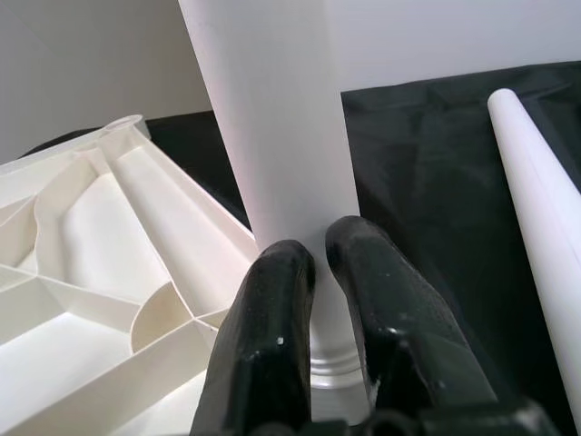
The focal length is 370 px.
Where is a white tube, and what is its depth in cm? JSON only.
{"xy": [263, 50], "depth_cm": 8.2}
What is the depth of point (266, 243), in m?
0.107
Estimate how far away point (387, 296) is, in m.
0.062
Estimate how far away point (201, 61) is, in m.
0.089
